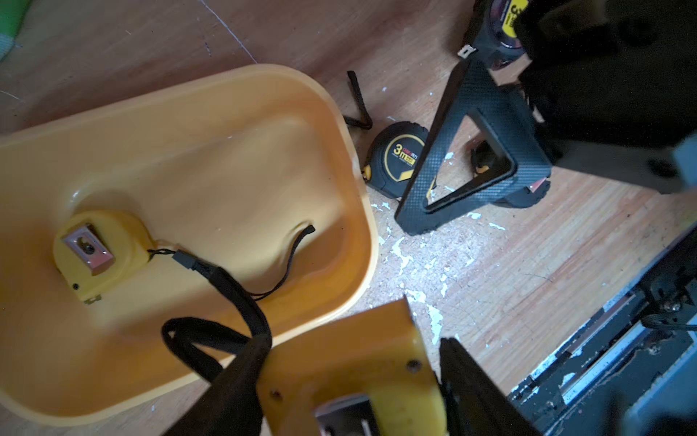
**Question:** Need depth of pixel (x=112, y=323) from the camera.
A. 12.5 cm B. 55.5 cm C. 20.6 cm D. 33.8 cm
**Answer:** C

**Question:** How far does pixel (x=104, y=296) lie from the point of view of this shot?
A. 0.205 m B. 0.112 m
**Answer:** A

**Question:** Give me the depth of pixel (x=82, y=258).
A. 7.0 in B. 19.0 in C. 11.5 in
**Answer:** A

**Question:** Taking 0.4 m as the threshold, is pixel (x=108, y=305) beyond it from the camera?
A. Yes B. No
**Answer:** B

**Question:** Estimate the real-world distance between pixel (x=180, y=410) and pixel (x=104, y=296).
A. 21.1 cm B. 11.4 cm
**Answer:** B

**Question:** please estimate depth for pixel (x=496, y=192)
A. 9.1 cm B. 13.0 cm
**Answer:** B

